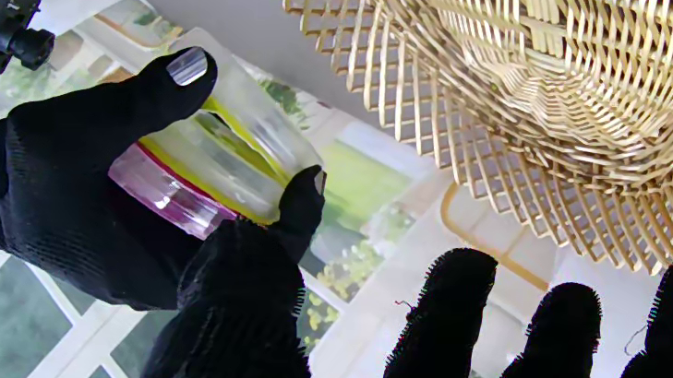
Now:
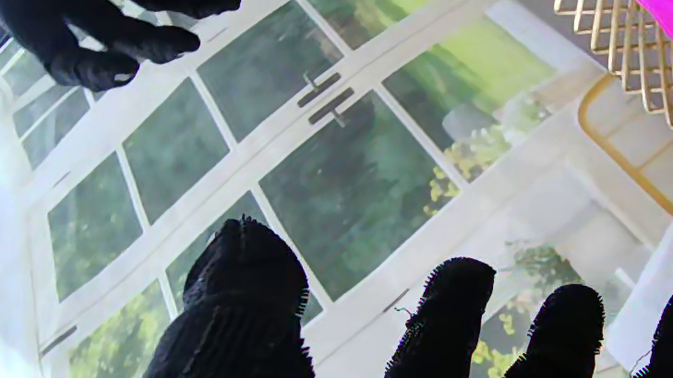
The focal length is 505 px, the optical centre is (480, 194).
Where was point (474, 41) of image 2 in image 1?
[334, 163]
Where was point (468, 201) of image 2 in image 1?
[350, 322]
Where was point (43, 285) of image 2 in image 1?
out of view
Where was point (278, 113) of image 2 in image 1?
hidden
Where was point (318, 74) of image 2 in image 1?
hidden
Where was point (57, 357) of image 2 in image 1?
out of view
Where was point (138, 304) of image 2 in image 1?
out of view
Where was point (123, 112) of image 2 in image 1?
out of view
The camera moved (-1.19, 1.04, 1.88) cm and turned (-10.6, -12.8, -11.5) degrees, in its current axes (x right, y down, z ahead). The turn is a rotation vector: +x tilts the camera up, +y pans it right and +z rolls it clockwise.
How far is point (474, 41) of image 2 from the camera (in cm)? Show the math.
Same point in image 1: (334, 163)
Lens distortion: small
Corrected for the turn = (334, 163) rotated by (10.6, 12.8, 11.5) degrees = (466, 53)
Parallax in y = 53 - 41 = 12 px
Pixels from centre = 53 - 194 = -141 px
Depth = (focal length · move down - pixels from centre · move ahead) / parallax = (505 · 1.04 - (-141) · 1.88) / 12 = (525.2 - (-265.08)) / 12 = 790.28 / 12 = 65.9 cm
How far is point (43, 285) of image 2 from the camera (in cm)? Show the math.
Same point in image 1: out of view, so can't triangulate
Estimated depth ≈ 71.8 cm
